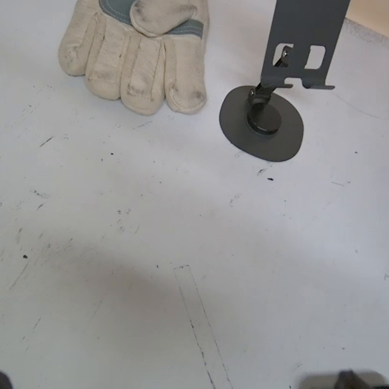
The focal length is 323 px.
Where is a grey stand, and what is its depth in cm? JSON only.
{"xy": [308, 19], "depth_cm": 23.6}
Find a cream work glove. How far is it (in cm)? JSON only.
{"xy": [138, 33], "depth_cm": 31.1}
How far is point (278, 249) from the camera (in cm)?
25.3
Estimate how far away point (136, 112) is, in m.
0.29
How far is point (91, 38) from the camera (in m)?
0.29
